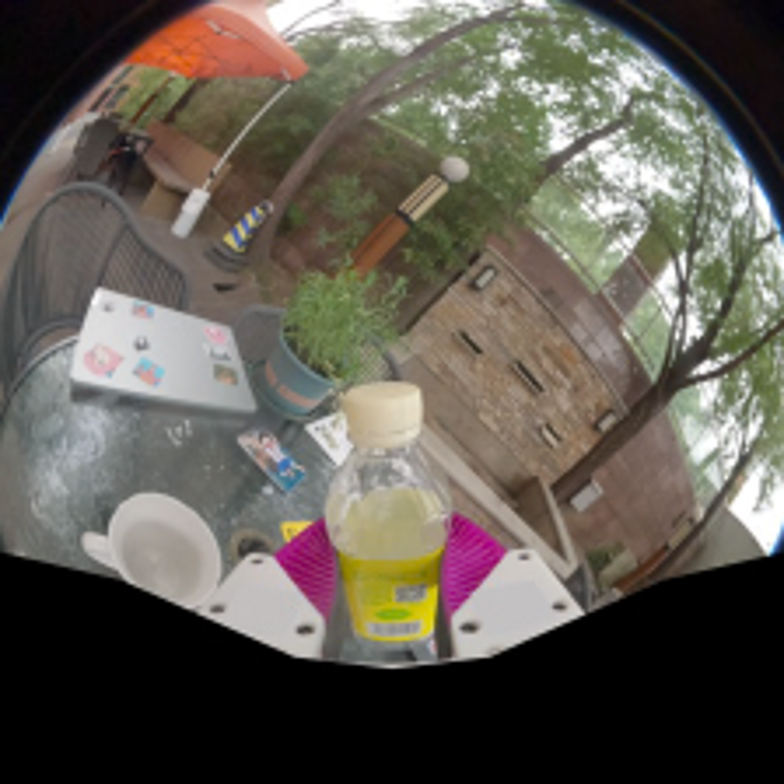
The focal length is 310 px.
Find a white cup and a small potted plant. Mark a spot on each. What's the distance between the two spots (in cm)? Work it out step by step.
White cup: at (159, 544), depth ≈ 17.5 cm
Small potted plant: at (327, 323), depth ≈ 47.3 cm
Difference in the image plane ≈ 25.7 cm
Depth difference = 47.3 − 17.5 = 29.8 cm
Straight-line distance = √(difference in the image plane² + depth difference²) = √(25.7² + 29.8²) = 39.4 cm
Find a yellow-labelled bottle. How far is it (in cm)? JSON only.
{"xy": [386, 512], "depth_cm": 9.6}
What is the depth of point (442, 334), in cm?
343.4
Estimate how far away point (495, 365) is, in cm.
340.1
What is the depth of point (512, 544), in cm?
169.1
